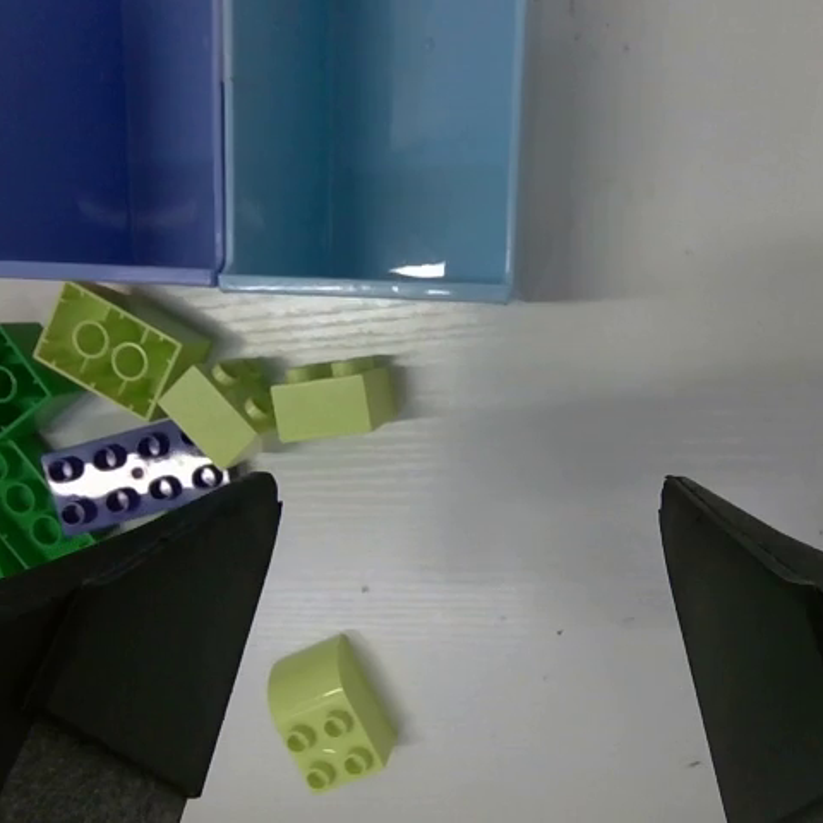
If the wrist camera were rolled a half turn about its viewing axis before the shot, which side of the pale yellow-green lego near (330,719) would the purple rectangular plastic brick near (108,480) appear on, right or left?

right

If this photo were mirrored horizontally, would the purple rectangular plastic brick near (108,480) appear to the left or right of the pale yellow-green lego near (330,719)?

right

